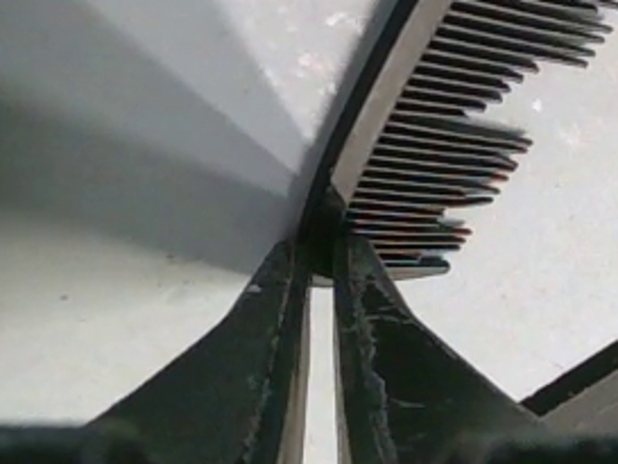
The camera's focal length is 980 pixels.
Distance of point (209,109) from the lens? Somewhere near 125 mm.
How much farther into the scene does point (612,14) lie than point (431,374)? by 45 mm
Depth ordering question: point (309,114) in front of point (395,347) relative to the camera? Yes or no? No
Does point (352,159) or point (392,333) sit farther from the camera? The farther one is point (352,159).
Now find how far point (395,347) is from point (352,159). roughly 45 mm
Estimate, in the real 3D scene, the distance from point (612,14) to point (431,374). About 71 mm, straight-line.
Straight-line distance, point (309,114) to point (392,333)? Somewhere around 40 mm.
